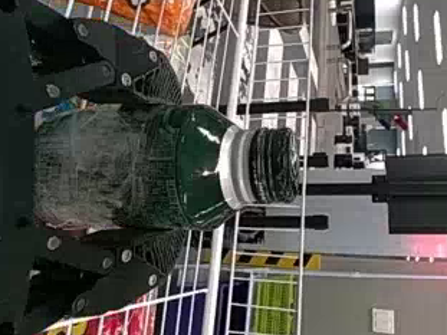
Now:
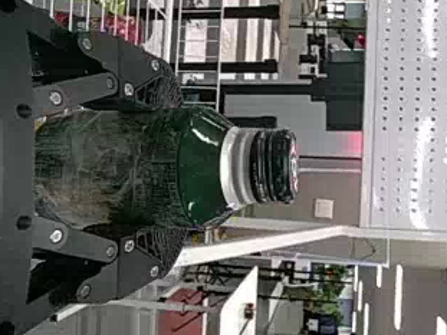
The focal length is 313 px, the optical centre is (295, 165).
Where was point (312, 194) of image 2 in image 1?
[369, 304]
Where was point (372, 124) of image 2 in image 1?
out of view
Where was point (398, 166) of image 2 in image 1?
out of view
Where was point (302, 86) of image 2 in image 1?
[360, 186]
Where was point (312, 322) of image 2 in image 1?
out of view
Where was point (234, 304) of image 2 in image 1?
out of view
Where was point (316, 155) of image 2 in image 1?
[370, 254]
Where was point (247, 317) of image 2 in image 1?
out of view
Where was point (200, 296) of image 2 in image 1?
out of view
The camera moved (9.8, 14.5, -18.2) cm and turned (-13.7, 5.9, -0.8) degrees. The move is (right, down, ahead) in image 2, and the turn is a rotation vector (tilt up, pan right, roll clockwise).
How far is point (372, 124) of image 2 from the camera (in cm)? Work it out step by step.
Same point in image 1: out of view, so can't triangulate
Estimated depth ≈ 49.6 cm
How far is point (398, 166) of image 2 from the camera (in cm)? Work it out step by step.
Same point in image 1: out of view, so can't triangulate
Estimated depth ≈ 48.8 cm
